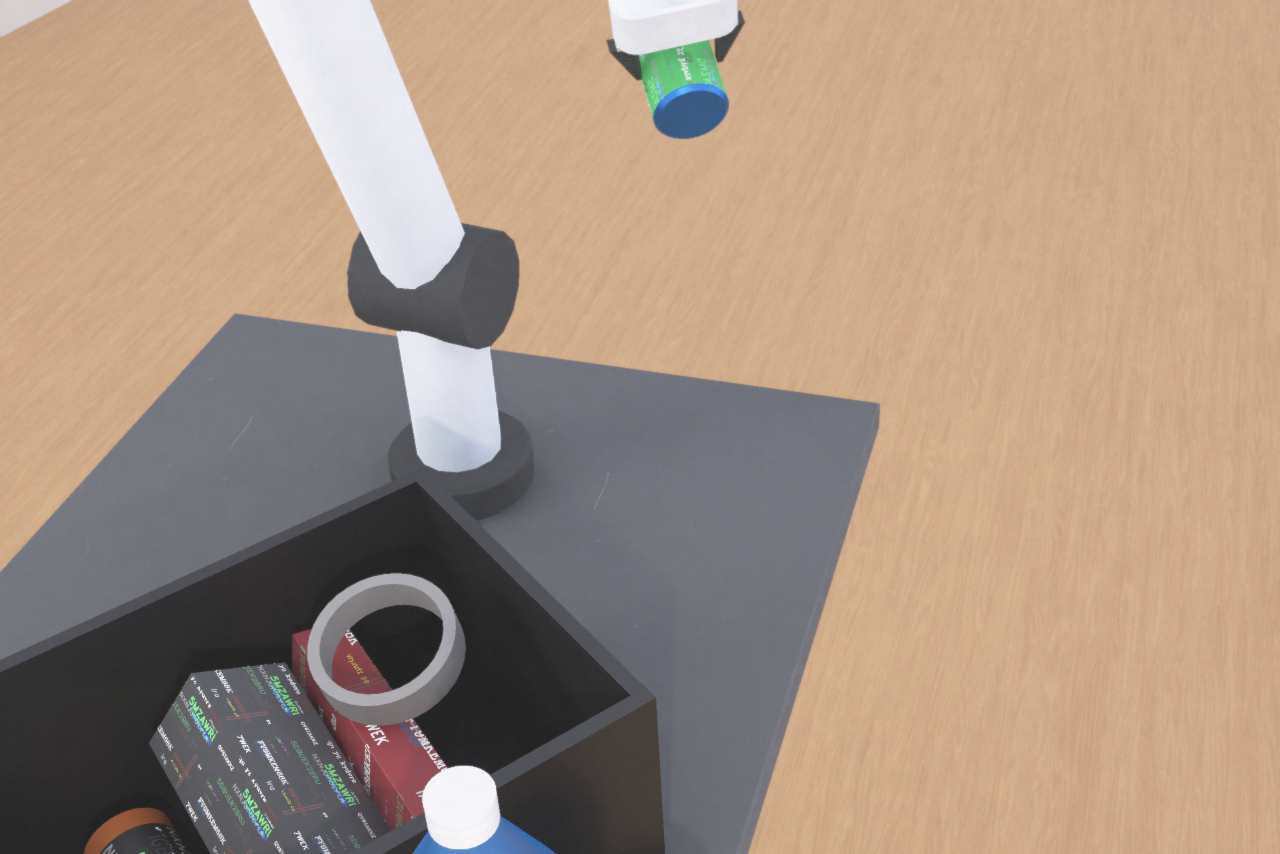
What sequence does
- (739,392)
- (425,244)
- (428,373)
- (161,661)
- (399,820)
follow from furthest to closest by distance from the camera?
(739,392) > (428,373) > (425,244) > (161,661) > (399,820)

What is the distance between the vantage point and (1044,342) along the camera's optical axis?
2.96 m

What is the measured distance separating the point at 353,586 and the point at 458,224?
297 mm

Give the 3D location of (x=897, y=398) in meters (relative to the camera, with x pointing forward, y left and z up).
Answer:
(2.840, -0.459, 0.051)

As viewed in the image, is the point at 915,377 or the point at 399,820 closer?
the point at 399,820

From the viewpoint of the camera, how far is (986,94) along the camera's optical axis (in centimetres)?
378.2

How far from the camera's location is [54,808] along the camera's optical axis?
0.99 metres

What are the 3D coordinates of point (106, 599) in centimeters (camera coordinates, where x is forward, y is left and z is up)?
(121.3, 40.6, -13.1)

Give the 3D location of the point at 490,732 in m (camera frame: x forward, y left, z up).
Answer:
(1.084, 0.102, -0.208)

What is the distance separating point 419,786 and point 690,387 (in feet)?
1.87

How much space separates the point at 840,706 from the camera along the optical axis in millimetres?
2264

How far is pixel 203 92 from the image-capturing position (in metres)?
4.00

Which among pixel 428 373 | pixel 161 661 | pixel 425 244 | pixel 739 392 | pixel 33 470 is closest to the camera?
pixel 161 661

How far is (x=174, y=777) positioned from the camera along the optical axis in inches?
36.96

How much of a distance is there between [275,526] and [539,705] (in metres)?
0.36

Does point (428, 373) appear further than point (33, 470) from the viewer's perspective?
No

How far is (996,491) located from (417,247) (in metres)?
1.70

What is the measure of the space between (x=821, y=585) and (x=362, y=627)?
34.3cm

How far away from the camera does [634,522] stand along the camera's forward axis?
4.119 feet

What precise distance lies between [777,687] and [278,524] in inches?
16.97

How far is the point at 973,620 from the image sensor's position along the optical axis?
238.8 centimetres

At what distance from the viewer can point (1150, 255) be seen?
10.430 feet
